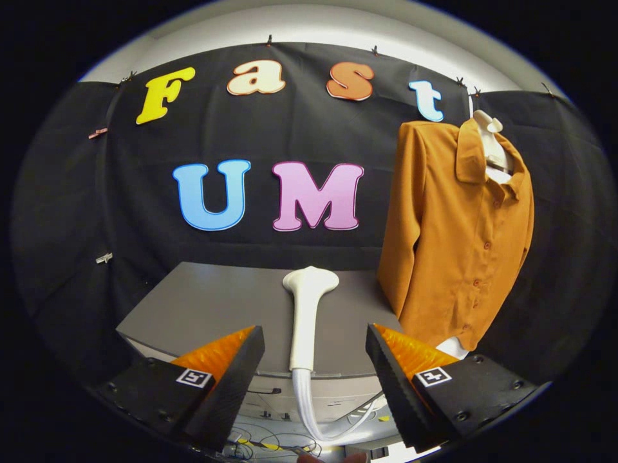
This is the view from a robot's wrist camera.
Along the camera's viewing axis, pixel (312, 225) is 880mm out.
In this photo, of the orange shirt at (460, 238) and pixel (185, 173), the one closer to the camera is the orange shirt at (460, 238).
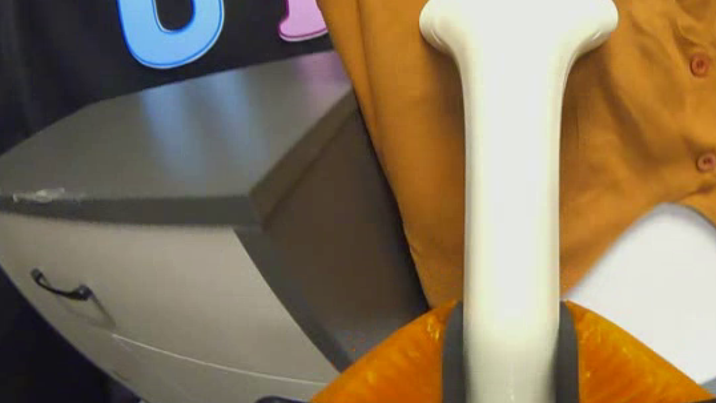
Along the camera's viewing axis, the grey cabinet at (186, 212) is 188mm out.
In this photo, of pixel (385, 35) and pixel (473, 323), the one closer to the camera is pixel (473, 323).
